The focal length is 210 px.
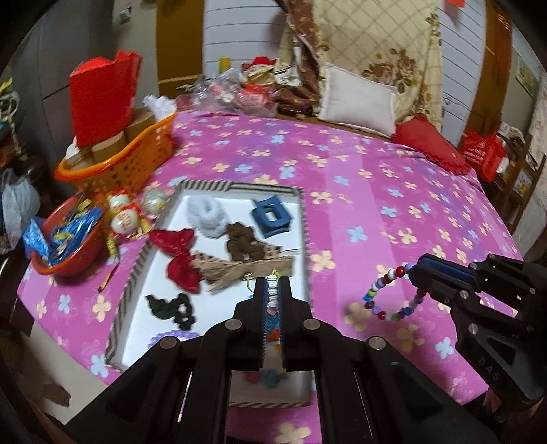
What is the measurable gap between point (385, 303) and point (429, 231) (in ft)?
0.77

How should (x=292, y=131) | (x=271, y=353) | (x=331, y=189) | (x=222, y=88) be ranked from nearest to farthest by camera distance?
(x=271, y=353) → (x=331, y=189) → (x=292, y=131) → (x=222, y=88)

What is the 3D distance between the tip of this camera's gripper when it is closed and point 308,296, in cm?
12.4

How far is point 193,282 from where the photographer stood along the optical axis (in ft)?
0.79

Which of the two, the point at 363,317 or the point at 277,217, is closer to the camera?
the point at 363,317

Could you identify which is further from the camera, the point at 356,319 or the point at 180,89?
the point at 180,89

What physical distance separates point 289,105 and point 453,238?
0.83 m

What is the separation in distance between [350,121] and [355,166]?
0.51 metres

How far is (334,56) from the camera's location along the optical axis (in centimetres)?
79.4

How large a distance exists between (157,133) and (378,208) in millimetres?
523

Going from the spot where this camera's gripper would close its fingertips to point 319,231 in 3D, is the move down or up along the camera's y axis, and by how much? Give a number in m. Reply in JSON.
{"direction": "up", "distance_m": 0.032}

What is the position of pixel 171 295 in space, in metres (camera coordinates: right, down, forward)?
(-0.135, 0.087, 0.245)

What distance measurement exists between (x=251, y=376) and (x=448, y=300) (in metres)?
0.20

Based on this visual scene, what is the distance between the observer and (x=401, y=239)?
349 millimetres

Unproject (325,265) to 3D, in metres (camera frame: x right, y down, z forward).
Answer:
(0.077, 0.053, 0.301)

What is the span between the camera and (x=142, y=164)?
0.38m

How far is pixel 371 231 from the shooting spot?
357 millimetres

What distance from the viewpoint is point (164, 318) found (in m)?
0.22

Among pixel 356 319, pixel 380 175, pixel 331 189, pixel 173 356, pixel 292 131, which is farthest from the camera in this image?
pixel 292 131

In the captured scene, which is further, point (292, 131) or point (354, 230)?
point (292, 131)

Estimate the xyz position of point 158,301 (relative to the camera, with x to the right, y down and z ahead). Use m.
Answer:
(-0.141, 0.088, 0.218)

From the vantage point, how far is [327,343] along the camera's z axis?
0.221 feet

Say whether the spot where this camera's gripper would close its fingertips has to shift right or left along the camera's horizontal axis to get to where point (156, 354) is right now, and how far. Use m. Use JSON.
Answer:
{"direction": "left", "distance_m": 0.043}

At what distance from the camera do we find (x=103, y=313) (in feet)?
0.68

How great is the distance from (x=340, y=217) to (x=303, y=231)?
10.1 cm

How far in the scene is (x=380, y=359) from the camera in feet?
0.18

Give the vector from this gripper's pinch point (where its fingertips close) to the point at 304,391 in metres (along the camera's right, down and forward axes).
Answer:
(0.034, 0.144, 0.049)
